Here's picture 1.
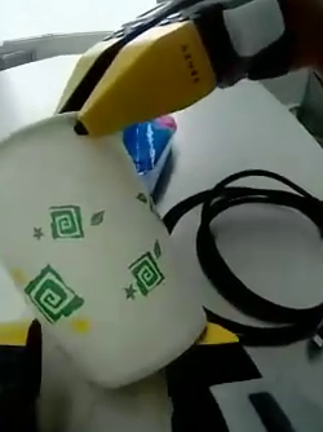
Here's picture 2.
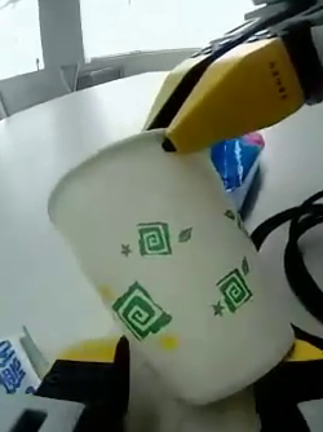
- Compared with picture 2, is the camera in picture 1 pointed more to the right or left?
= right
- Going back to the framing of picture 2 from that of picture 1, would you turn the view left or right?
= left
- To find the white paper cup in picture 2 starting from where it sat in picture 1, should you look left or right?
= right
